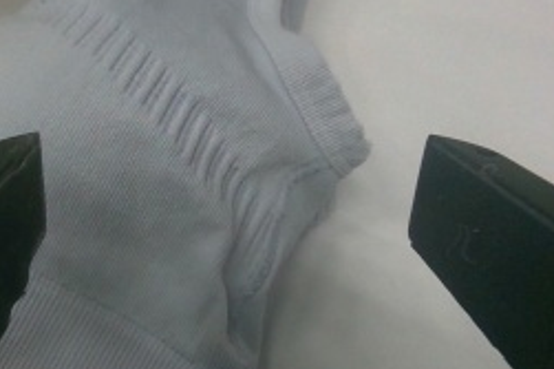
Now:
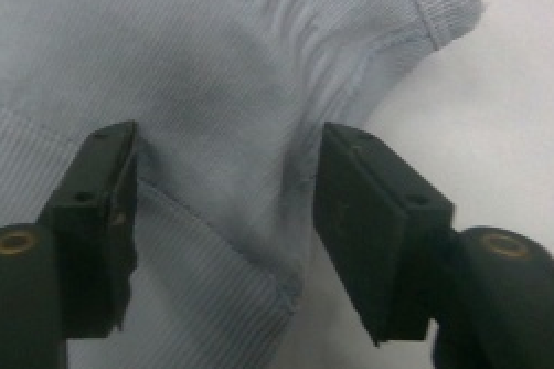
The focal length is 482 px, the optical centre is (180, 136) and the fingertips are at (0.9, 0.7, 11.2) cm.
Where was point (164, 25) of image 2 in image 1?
[113, 178]
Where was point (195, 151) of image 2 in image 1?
[147, 277]
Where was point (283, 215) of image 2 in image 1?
[231, 326]
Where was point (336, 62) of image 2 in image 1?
[260, 192]
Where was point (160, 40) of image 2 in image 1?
[110, 190]
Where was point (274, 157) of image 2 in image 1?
[213, 275]
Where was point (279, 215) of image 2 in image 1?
[226, 326]
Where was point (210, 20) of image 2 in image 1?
[149, 172]
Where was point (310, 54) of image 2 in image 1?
[235, 189]
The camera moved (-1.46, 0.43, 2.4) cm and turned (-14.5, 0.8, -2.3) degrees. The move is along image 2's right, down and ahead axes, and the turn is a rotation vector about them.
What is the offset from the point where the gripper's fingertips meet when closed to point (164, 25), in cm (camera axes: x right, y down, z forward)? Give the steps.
Same point in image 1: (113, 178)
Lens distortion: small
With the camera's turn undone = (113, 178) rotated by (14.5, -0.8, 2.3) degrees = (106, 52)
Parallax in x = 106 - 164 = -58 px
Pixels from centre = 106 - 180 = -74 px
Depth = (focal length * move right - pixels from centre * move ahead) / parallax = (482 * (-1.46) - (-74) * 2.4) / (-58) = (-703.72 - (-177.6)) / (-58) = -526.12 / (-58) = 9.1 cm
Right of the camera = (x - centre x) * depth / focal length = (164 - 180) * 9.1 / 482 = -0.3 cm
Down from the camera = (y - centre y) * depth / focal length = (25 - 136) * 9.1 / 482 = -2.1 cm
From the fingertips = (right, down, depth) - fingertips = (-0.3, -2.1, 9.1) - (0.9, 0.7, 11.2) = (-1.2, -2.8, -2.1) cm
Between the fingers? no
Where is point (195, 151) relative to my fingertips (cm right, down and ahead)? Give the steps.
Same point in image 1: (147, 277)
Lens distortion: small
With the camera's turn undone = (147, 277) rotated by (14.5, -0.8, 2.3) degrees = (139, 150)
Parallax in x = 139 - 195 = -56 px
Pixels from centre = 139 - 180 = -41 px
Depth = (focal length * move right - pixels from centre * move ahead) / parallax = (482 * (-1.46) - (-41) * 2.4) / (-56) = (-703.72 - (-98.4)) / (-56) = -605.32 / (-56) = 10.8 cm
Right of the camera = (x - centre x) * depth / focal length = (195 - 180) * 10.8 / 482 = 0.3 cm
Down from the camera = (y - centre y) * depth / focal length = (151 - 136) * 10.8 / 482 = 0.3 cm
From the fingertips = (right, down, depth) - fingertips = (0.3, 0.3, 10.8) - (0.9, 0.7, 11.2) = (-0.6, -0.4, -0.4) cm
Between the fingers? yes
